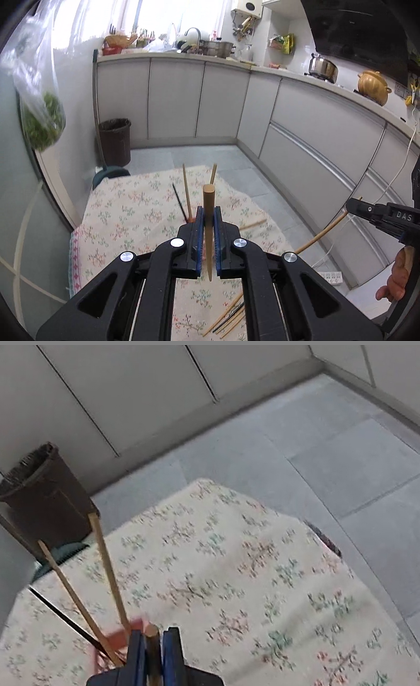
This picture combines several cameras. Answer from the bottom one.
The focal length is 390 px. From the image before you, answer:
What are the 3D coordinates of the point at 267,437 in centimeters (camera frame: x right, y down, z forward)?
(18.9, -25.4, 123.1)

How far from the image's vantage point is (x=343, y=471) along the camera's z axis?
0.973 meters

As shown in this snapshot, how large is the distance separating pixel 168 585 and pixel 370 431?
79.5 cm

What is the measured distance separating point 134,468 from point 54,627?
923 mm

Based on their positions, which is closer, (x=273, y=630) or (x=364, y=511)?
(x=273, y=630)

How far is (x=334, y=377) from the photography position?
4.361 ft

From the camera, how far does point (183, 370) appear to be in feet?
4.125

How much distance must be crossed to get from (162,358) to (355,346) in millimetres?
613

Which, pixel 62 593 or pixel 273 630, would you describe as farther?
pixel 62 593

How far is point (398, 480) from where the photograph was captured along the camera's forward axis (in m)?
0.867

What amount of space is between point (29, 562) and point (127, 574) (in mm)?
764

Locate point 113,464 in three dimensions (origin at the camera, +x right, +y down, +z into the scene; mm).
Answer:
(-354, -190, 1398)

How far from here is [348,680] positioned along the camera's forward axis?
1.157 feet

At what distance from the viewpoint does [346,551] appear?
795mm

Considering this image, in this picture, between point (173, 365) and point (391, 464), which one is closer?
point (391, 464)

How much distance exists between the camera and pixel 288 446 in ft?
3.789

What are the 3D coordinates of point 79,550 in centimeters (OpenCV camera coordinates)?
(-37.6, 9.8, 107.4)

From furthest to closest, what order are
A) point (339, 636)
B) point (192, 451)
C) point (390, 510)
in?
point (192, 451)
point (390, 510)
point (339, 636)

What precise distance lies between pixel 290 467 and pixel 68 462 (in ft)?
2.583

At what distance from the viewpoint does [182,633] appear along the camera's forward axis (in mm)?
488

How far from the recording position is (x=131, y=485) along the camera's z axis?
137.5cm

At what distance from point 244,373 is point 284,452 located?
368 millimetres

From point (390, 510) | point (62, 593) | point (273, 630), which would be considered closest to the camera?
point (273, 630)
